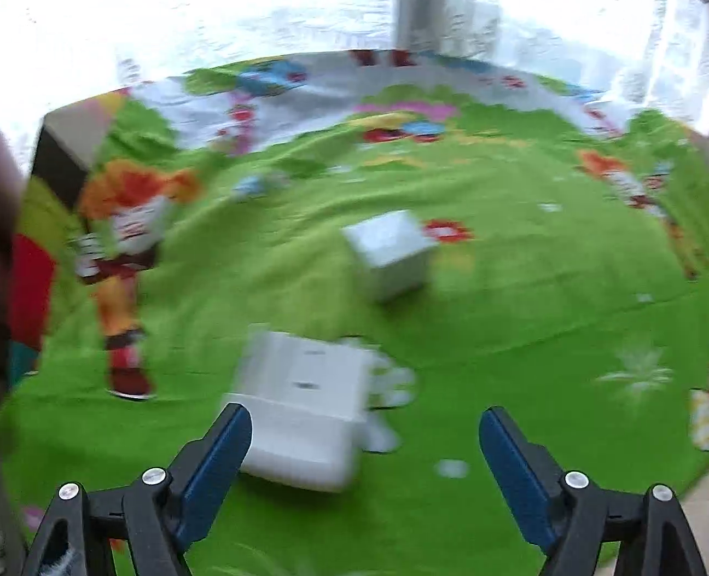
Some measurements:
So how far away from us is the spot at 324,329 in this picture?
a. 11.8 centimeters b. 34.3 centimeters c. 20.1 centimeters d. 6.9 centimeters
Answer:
c
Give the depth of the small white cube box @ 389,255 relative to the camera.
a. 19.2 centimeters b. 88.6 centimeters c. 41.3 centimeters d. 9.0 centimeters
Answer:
a
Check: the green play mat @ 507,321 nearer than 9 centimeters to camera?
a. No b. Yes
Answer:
a
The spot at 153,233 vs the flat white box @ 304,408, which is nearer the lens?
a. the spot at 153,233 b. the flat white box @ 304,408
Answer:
b
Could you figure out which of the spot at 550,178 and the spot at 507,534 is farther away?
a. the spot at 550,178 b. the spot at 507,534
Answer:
a
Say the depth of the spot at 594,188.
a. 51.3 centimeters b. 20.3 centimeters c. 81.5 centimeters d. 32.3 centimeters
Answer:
d
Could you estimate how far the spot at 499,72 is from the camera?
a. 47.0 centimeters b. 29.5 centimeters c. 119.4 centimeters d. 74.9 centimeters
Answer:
a
